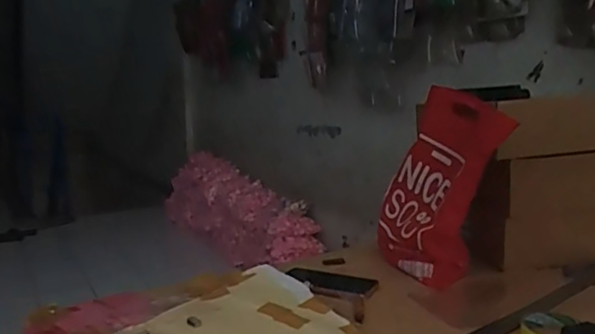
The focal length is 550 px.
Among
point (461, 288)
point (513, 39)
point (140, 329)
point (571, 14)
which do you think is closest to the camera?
point (140, 329)

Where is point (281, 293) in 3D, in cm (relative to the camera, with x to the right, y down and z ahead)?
(-2.4, 19.0, 83.1)

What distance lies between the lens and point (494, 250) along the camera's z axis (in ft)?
3.208

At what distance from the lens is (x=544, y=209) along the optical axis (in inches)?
37.99

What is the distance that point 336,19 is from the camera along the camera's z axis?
8.087ft

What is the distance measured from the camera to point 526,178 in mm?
949

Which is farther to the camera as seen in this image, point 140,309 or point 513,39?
point 513,39

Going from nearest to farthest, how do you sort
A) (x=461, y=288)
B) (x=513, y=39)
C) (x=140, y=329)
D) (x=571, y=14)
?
(x=140, y=329), (x=461, y=288), (x=571, y=14), (x=513, y=39)

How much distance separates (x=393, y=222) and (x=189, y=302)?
411mm

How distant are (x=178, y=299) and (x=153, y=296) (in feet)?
0.221

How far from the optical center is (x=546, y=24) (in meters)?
1.743

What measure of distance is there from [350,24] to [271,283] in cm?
175.0

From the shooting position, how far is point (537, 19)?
1768 millimetres

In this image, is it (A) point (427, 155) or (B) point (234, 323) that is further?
(A) point (427, 155)

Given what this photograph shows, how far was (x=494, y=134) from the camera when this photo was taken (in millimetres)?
829

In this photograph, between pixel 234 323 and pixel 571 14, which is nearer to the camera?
pixel 234 323

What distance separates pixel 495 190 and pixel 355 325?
38.2 cm

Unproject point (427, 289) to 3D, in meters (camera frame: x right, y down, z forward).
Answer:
(0.216, 0.204, 0.918)

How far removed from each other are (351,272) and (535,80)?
117.4 cm

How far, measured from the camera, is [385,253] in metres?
1.013

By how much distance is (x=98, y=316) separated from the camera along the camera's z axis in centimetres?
79.6

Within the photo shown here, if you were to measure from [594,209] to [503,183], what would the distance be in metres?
0.177

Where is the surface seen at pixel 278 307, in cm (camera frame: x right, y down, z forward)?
(-2.8, 20.4, 79.9)
